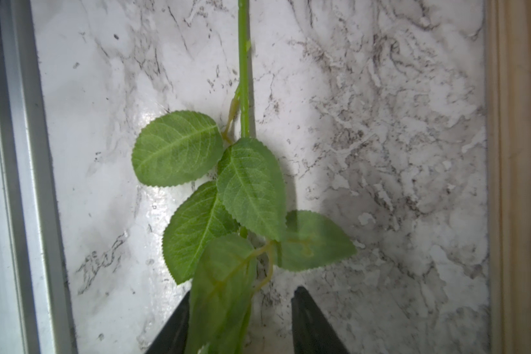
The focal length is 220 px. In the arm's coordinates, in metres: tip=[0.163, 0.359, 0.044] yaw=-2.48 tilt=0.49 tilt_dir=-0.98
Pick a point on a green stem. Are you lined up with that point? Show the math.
Green stem: at (243, 127)
Spot straight below the gripper: (244, 274)
Error right in the image ≈ -0.001 m
Error up in the image ≈ 0.080 m
Image right, in the arm's axes = (cos(yaw), sin(yaw)) = (cos(-2.48), sin(-2.48)) = (-0.789, -0.614)
Image up, in the arm's axes = (-sin(yaw), cos(yaw)) = (0.614, -0.789)
Move = error right · image right + error up · image up = -0.001 · (-0.789, -0.614) + 0.080 · (0.614, -0.789) = (0.050, -0.063) m
Goal = tip + move = (0.163, 0.359) + (0.050, -0.063) = (0.213, 0.296) m
Distance to move = √(0.050² + (-0.063)²) = 0.080 m
Lined up (within 0.02 m)? 0.080 ≥ 0.02, so no
